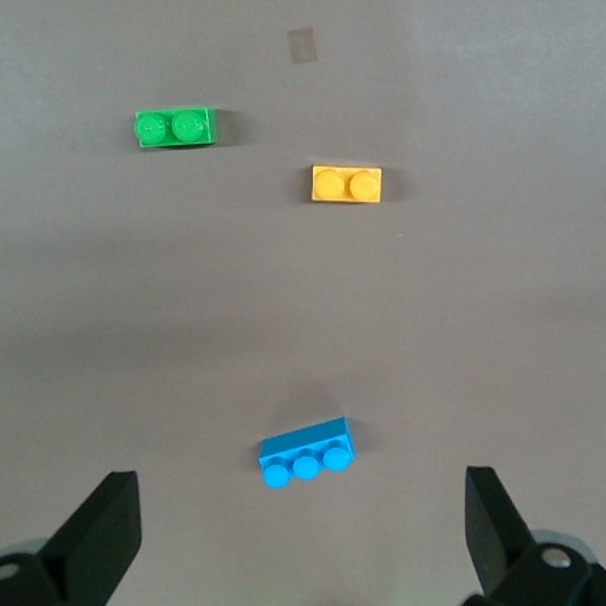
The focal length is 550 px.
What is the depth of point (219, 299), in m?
0.56
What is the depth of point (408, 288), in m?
0.56
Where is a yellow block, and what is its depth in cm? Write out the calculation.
Position in the image: (340, 185)
Edges: (313, 183), (380, 186)
Apparent span = sqrt((380 - 313)^2 + (186 - 183)^2) = 67 px
Real span ≈ 6.0 cm
Distance from the camera = focal length * real span / apparent span = 550 * 6.0 / 67 = 49.3 cm
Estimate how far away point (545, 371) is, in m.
0.59
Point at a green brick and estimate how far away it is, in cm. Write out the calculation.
Position in the image: (175, 125)
Edges: (134, 129), (215, 125)
Apparent span = sqrt((215 - 134)^2 + (129 - 125)^2) = 81 px
Real span ≈ 6.8 cm
Distance from the camera = focal length * real span / apparent span = 550 * 6.8 / 81 = 46.2 cm
